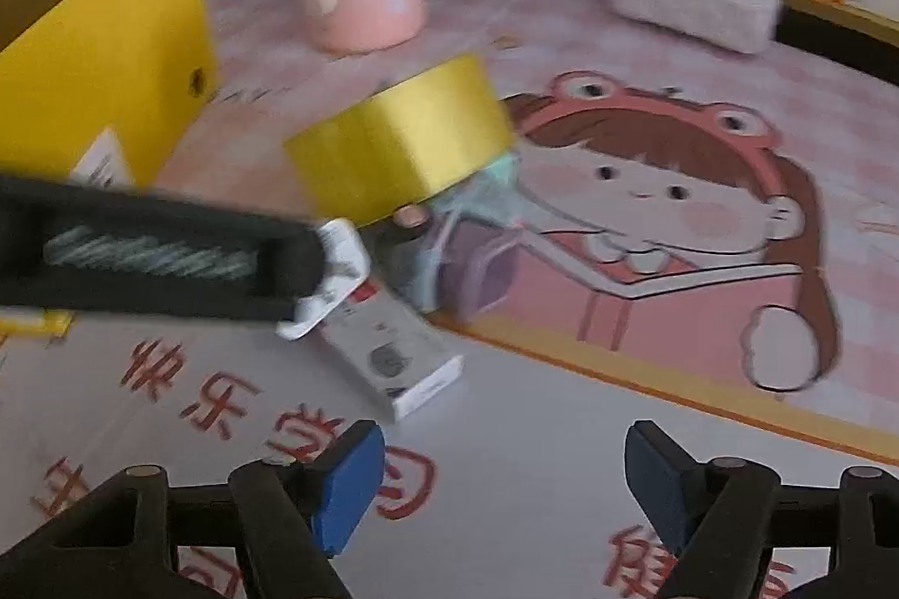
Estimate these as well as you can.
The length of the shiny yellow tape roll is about 8 centimeters.
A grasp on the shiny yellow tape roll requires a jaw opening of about 4 centimeters.
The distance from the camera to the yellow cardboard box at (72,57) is 21 centimeters.
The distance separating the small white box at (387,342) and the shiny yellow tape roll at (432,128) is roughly 8 centimeters.
